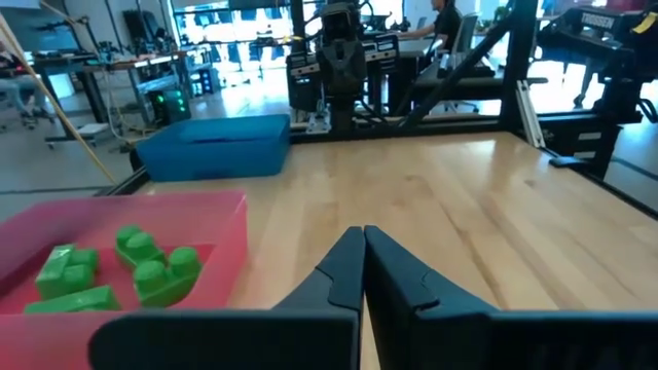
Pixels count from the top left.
<question>Who's farther from the camera here, point (182,181) or point (471,91)?
A: point (182,181)
B: point (471,91)</question>
<answer>B</answer>
<question>So which is further, point (338,75) or point (134,27)?
A: point (134,27)
B: point (338,75)</question>
<answer>A</answer>
<question>closer one? point (419,139) / point (34,198)
A: point (419,139)
B: point (34,198)</question>
<answer>A</answer>
